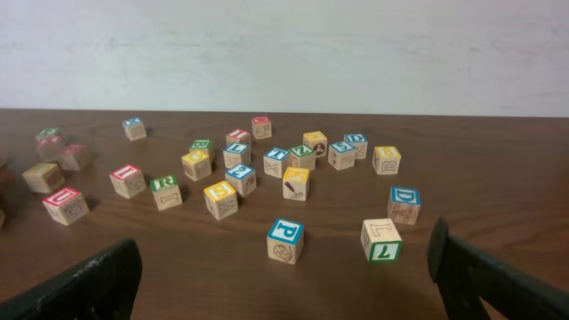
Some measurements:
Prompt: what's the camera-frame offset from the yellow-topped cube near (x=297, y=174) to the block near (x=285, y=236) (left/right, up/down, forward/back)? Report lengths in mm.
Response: left: 16 mm, down: 57 mm, back: 86 mm

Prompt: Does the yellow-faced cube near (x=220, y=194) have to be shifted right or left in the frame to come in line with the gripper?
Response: right

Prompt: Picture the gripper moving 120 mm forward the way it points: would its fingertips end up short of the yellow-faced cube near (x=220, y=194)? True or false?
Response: true

